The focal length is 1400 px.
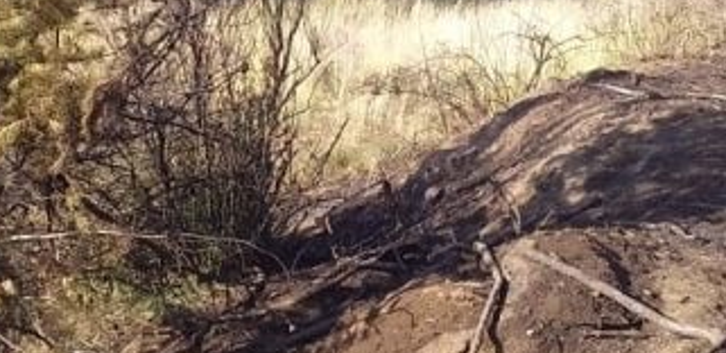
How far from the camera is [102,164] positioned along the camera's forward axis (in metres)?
4.79

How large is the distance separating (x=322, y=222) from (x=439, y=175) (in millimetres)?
960

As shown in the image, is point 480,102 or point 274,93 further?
point 480,102

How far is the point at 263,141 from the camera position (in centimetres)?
625

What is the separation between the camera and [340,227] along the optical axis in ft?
23.2

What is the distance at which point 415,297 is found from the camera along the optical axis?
535 cm

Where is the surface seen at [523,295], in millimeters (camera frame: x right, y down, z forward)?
(576, 429, 5172)

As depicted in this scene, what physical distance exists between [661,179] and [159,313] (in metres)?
2.61

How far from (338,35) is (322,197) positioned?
5.12 m

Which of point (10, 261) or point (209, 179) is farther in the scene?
point (209, 179)

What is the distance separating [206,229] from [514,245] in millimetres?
1341

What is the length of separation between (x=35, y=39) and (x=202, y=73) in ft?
6.76

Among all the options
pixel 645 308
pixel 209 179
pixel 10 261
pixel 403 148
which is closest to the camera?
pixel 10 261

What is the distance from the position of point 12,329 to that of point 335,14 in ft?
33.6

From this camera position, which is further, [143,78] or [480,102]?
[480,102]

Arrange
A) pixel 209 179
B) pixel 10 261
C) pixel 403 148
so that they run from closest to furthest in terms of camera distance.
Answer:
pixel 10 261 → pixel 209 179 → pixel 403 148

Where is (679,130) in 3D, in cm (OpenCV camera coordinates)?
(165, -25, 756)

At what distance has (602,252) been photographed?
555 cm

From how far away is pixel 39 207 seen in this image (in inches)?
177

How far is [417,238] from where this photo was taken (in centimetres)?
628

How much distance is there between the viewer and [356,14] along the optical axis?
14.7m

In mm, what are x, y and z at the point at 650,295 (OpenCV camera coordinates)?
(1063, 441, 5371)

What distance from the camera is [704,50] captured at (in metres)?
11.6
